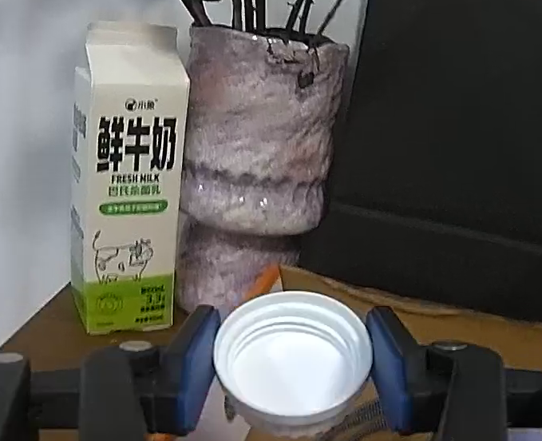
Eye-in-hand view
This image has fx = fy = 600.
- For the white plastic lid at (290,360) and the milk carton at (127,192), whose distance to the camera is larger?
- the milk carton
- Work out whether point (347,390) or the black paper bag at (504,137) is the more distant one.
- the black paper bag at (504,137)
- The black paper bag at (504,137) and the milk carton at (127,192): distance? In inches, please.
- 10.9 inches
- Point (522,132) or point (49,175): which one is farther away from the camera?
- point (49,175)
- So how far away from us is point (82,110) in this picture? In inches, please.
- 15.8 inches
